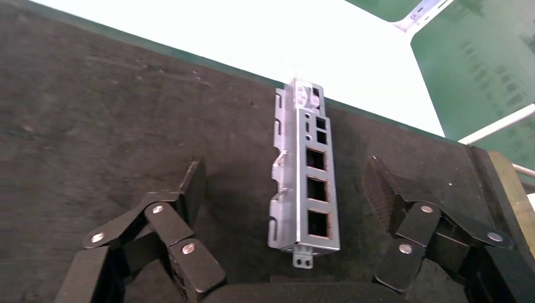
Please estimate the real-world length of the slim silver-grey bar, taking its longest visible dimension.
The overall length of the slim silver-grey bar works out to 13 centimetres.
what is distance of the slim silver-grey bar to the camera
The distance from the camera to the slim silver-grey bar is 17 centimetres.
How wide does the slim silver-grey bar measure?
The physical width of the slim silver-grey bar comes out to 4 centimetres.
